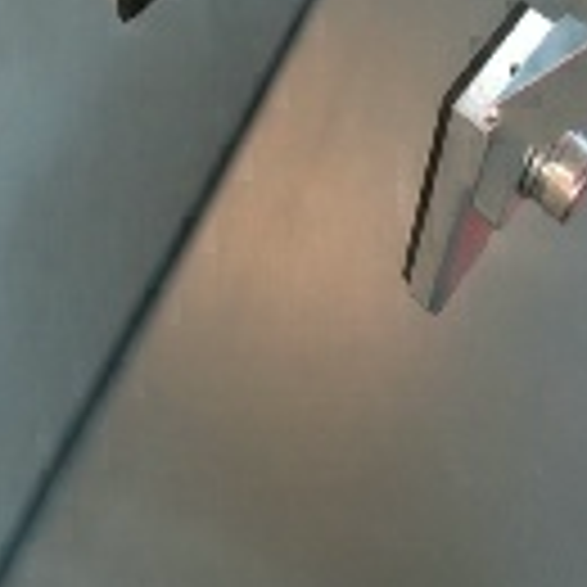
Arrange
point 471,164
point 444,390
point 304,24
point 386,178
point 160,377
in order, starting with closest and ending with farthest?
point 471,164, point 444,390, point 160,377, point 386,178, point 304,24

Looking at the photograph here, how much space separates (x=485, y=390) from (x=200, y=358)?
11.7 cm

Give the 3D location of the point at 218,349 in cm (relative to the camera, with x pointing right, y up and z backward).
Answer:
(-3.3, -1.8, -30.5)

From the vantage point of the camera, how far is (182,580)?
0.868 ft

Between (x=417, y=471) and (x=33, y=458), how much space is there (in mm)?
153

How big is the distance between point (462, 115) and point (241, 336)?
20.6cm

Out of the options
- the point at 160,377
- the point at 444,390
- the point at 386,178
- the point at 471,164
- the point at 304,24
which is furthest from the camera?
the point at 304,24

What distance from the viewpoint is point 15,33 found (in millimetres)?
302

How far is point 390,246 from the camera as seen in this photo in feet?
1.034

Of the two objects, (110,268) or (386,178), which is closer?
(110,268)

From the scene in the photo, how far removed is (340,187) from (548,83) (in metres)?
0.234

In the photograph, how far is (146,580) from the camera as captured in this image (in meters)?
0.266

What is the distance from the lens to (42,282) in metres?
0.294

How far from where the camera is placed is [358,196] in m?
0.329

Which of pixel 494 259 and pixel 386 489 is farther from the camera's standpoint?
pixel 494 259

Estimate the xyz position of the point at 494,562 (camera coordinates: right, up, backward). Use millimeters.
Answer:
(69, -70, -252)

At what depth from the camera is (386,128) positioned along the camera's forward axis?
0.344 metres

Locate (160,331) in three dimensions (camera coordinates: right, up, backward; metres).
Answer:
(-0.060, -0.013, -0.312)

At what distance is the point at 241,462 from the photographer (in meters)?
0.281

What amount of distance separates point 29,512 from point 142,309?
0.266 ft

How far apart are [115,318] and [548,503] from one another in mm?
182

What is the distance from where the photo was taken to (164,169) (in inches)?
12.98

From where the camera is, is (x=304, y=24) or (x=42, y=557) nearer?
(x=42, y=557)
